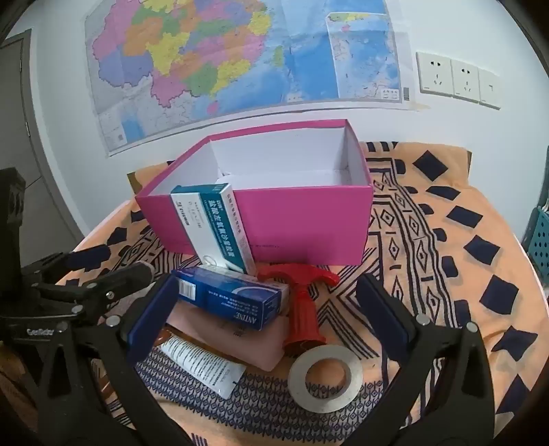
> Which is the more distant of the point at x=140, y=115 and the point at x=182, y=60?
The point at x=140, y=115
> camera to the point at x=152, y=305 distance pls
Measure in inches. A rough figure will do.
3 in
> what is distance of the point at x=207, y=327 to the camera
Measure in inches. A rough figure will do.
7 in
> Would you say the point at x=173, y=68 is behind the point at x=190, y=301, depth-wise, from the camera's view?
Yes
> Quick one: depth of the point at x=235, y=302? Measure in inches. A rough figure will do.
6 in
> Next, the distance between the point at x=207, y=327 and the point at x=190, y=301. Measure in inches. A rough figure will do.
1 in
